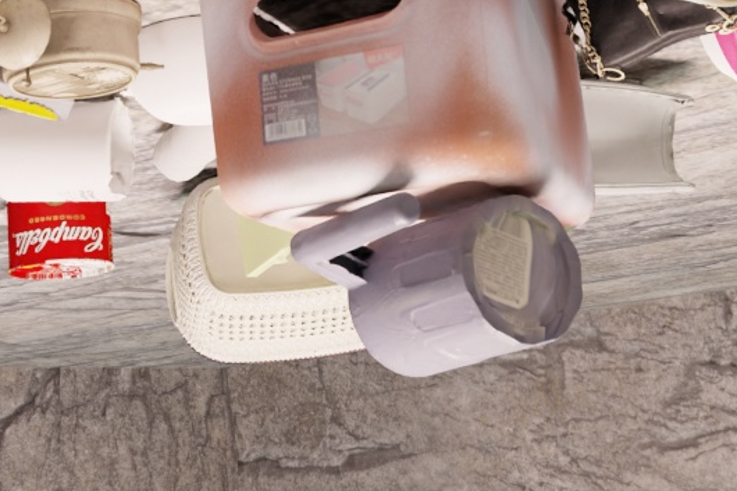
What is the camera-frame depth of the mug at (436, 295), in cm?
68.6
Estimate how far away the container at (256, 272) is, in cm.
126.3
